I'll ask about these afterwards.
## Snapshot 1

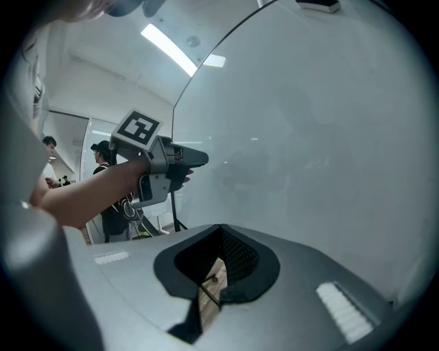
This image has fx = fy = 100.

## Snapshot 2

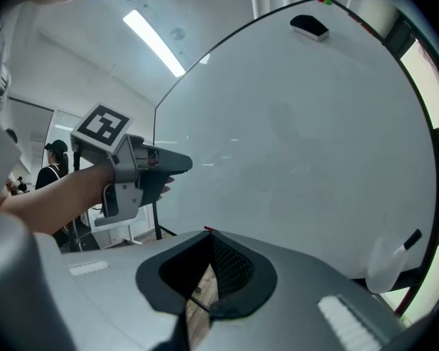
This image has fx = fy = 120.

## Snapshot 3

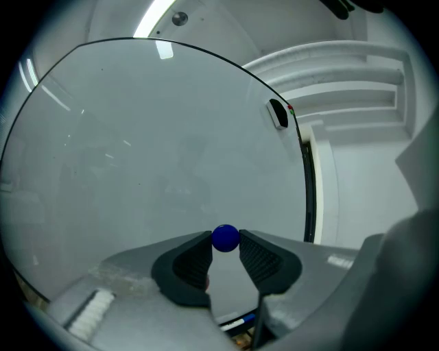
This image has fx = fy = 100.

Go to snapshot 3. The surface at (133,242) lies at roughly 11.0 centimetres from the camera.
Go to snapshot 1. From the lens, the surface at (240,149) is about 23.8 centimetres away.
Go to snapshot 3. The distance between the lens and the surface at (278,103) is 30.4 centimetres.
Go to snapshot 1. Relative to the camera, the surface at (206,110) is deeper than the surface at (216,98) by 4.6 centimetres.
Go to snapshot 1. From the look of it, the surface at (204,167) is 36.4 centimetres from the camera.
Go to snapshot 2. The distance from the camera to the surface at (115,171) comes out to 10.5 centimetres.
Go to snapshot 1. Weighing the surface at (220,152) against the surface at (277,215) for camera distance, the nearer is the surface at (277,215).
